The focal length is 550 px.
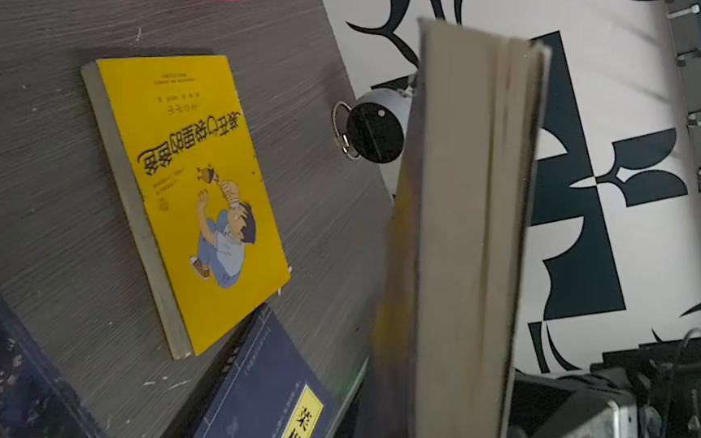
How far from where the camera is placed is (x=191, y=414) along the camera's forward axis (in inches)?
18.05

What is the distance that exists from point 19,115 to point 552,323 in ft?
2.517

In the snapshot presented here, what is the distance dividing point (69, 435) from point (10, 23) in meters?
0.237

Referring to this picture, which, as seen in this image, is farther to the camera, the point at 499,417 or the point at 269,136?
the point at 269,136

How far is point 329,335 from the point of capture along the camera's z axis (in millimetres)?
630

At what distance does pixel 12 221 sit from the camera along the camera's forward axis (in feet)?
1.198

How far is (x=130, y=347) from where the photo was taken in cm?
42.2

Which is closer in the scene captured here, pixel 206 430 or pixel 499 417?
pixel 499 417

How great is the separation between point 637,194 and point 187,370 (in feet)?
2.024

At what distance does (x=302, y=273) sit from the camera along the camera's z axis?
603 mm

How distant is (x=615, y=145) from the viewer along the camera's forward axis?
28.20 inches

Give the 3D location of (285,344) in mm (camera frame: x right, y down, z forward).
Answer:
(-54, 106, 546)

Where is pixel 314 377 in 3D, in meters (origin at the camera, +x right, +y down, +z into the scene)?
(-0.028, 0.142, 0.572)

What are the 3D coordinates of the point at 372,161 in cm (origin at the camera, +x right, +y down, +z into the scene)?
(3.4, -7.3, 71.2)

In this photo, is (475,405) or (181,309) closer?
(475,405)

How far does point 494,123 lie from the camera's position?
6.7cm

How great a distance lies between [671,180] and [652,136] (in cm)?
6.8

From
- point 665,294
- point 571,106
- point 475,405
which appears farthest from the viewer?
point 665,294

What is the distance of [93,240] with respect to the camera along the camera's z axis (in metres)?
0.406

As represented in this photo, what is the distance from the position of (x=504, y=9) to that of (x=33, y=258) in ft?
1.944

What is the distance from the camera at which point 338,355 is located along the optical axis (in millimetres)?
640

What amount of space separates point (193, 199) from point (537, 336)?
2.117 ft

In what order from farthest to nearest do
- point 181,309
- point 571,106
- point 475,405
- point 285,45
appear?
point 571,106 > point 285,45 > point 181,309 > point 475,405
